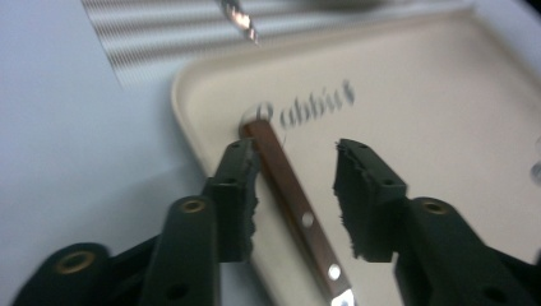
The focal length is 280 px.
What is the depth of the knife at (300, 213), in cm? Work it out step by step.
Physical size: about 1.4 cm
Opposite edges: (286, 220), (311, 208)
Size in pixels = sqrt((311 - 286)^2 + (220 - 208)^2) = 28 px
Distance from the camera = focal length * physical size / size in pixels = 280 * 1.4 / 28 = 14.0 cm
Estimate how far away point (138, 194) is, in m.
0.13
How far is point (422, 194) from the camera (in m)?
0.18
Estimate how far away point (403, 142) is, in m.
0.20
